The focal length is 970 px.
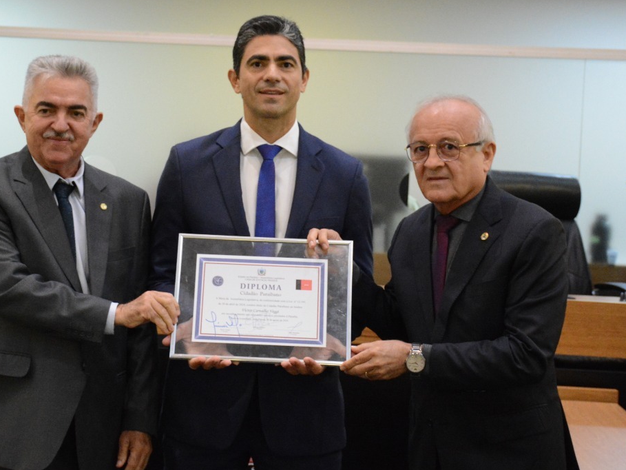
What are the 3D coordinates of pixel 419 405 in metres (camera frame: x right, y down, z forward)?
(0.23, 0.36, 2.10)

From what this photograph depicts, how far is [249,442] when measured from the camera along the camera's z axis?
2040 mm

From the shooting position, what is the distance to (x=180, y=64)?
5118 millimetres

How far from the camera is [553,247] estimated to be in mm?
2015

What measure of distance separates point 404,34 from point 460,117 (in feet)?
16.5

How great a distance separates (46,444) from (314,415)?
0.55 m

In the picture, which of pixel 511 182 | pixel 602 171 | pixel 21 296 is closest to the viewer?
pixel 21 296

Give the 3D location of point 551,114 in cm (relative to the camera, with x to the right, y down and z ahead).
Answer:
(132, -67, 543)

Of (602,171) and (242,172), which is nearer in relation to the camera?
(242,172)

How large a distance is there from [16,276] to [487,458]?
1014 millimetres

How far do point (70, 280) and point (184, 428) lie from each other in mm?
387

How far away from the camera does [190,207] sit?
207 cm

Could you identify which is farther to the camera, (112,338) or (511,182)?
(511,182)

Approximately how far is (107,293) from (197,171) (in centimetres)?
32

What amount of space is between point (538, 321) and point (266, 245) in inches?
22.3

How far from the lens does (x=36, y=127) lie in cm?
198

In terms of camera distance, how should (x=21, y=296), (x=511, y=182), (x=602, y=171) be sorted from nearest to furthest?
(x=21, y=296) → (x=511, y=182) → (x=602, y=171)

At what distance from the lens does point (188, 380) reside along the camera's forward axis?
2.03 metres

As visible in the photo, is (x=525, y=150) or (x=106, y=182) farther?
(x=525, y=150)

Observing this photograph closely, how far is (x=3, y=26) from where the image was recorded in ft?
18.8

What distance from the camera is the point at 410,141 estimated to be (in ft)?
6.90

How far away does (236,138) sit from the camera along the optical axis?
2.10 m

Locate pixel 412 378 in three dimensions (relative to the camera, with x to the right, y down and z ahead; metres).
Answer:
(0.21, 0.31, 2.10)
